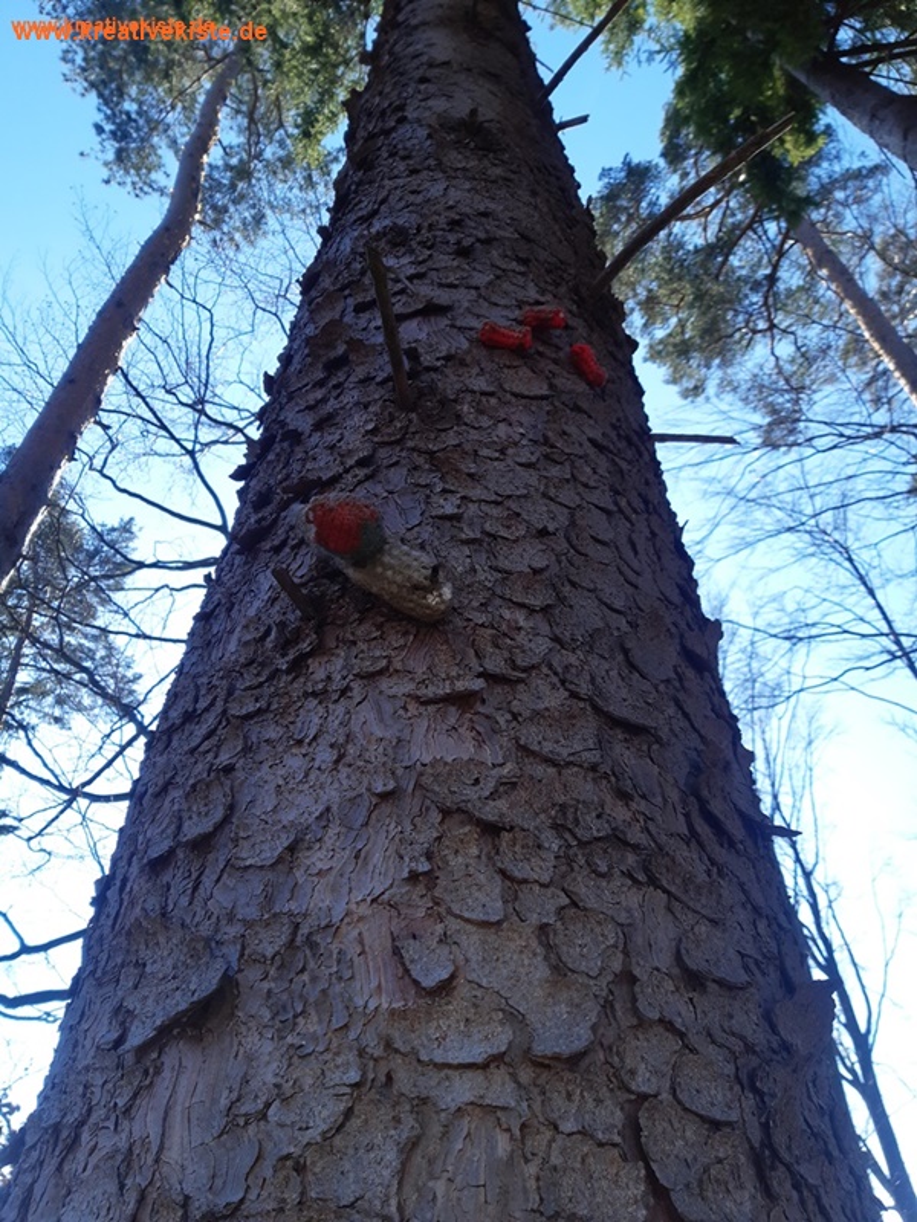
- further back: the thin twig at x=690, y=199 or the small pine cone at x=376, y=556: the thin twig
- the small pine cone at x=376, y=556 longest visible dimension: 5 in
- the thin twig at x=690, y=199 ↔ the small pine cone at x=376, y=556 distance: 24 in
